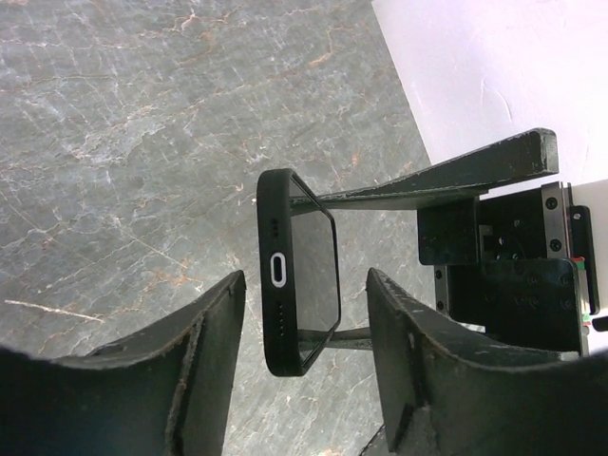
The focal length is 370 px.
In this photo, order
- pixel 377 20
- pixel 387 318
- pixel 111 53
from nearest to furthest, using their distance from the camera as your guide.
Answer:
pixel 387 318 → pixel 111 53 → pixel 377 20

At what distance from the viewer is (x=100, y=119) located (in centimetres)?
34.9

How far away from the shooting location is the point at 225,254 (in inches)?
16.12

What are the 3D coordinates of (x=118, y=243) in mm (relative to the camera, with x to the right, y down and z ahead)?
(-173, 13, 335)

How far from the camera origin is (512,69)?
0.70 meters

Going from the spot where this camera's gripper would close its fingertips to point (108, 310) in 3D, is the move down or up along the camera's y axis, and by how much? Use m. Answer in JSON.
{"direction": "down", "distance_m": 0.051}

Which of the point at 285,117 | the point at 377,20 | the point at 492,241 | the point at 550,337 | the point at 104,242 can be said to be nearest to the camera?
the point at 550,337

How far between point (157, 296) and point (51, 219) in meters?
0.11

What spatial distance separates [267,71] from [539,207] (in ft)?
1.42

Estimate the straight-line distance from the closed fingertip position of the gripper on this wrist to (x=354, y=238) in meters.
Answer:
0.43

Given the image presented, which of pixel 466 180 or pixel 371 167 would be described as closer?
pixel 466 180

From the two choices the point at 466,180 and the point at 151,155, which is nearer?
the point at 466,180

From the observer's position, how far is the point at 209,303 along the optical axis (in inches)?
4.18

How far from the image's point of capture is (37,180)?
0.30 meters

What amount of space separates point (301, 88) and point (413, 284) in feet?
1.24

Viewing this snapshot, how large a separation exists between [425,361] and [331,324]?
133mm

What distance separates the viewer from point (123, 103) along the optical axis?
1.209 feet

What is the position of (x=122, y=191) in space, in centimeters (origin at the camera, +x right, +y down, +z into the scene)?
(-17.6, -3.6, 34.8)

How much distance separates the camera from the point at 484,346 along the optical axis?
74 millimetres

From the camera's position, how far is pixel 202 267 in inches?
15.22

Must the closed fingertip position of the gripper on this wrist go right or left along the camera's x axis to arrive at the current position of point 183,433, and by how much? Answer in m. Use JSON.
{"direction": "left", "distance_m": 0.025}

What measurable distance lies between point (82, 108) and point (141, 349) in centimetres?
34.7

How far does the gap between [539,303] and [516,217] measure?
49mm

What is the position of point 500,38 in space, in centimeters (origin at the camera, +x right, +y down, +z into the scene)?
(36.1, -36.1, 69.8)

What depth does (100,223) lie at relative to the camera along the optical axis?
12.94 inches

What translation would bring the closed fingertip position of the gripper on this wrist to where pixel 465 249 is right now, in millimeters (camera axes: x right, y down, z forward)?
(92, -7, 65)
